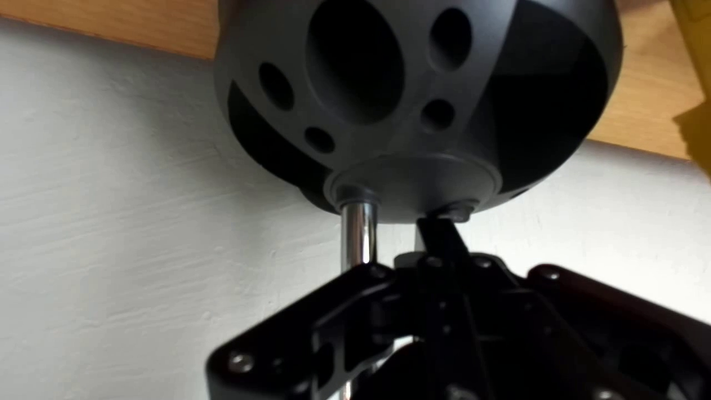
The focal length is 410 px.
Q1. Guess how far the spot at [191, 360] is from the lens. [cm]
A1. The spot at [191, 360] sits about 19.9 cm away.

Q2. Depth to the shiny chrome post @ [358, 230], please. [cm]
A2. It's about 15.3 cm away.

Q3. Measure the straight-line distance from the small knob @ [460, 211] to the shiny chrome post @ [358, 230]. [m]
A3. That's roughly 0.043 m.

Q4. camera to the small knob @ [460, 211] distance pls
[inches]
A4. The small knob @ [460, 211] sits about 6.5 in away.

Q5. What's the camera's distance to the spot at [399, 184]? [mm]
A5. I'd say 149 mm.

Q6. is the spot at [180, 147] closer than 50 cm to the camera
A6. Yes.

